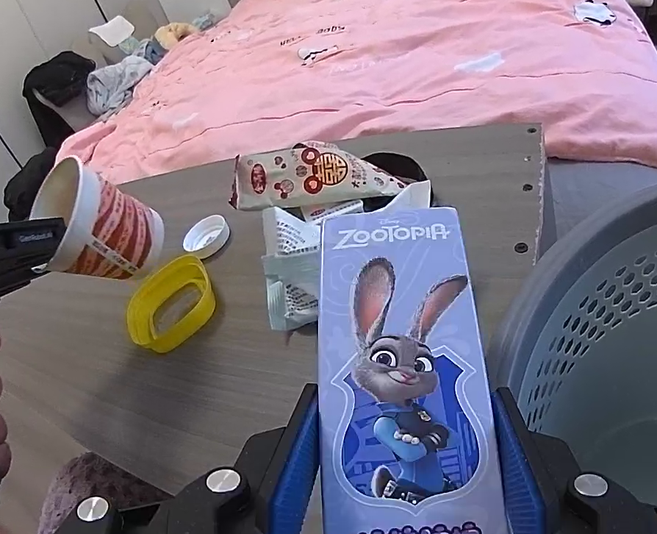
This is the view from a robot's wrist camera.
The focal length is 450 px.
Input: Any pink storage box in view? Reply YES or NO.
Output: NO
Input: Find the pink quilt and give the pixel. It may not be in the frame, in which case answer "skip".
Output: (407,34)
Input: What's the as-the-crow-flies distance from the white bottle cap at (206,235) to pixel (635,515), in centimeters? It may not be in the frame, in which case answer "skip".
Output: 35.9
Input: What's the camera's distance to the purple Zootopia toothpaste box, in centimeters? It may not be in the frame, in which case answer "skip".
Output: 10.9
